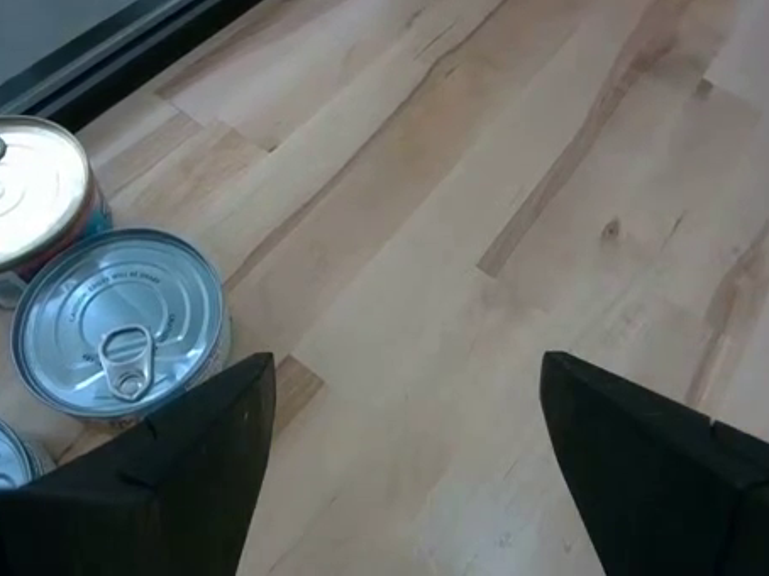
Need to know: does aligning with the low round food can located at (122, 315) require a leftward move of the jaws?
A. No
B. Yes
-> B
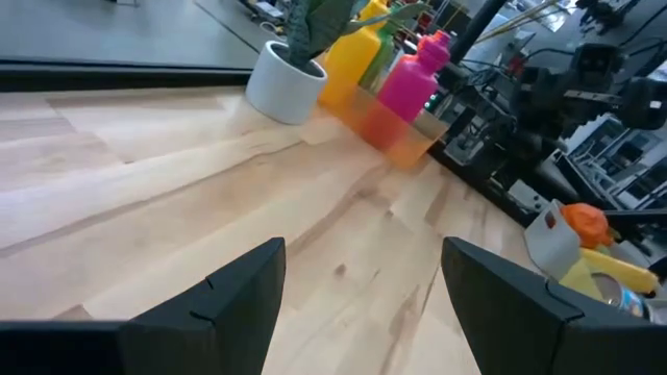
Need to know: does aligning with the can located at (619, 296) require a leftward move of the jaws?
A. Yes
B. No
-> B
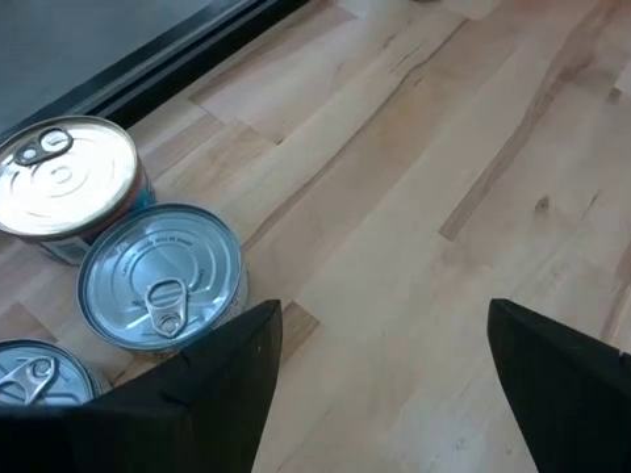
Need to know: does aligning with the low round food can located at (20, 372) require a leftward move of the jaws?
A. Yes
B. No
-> A
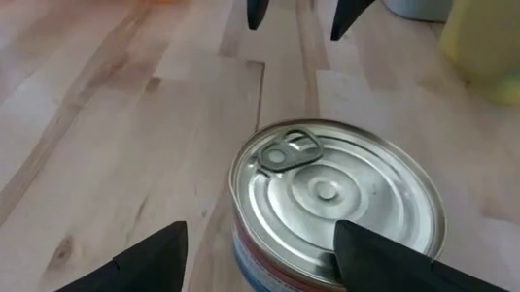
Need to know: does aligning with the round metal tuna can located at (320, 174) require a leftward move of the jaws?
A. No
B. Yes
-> A
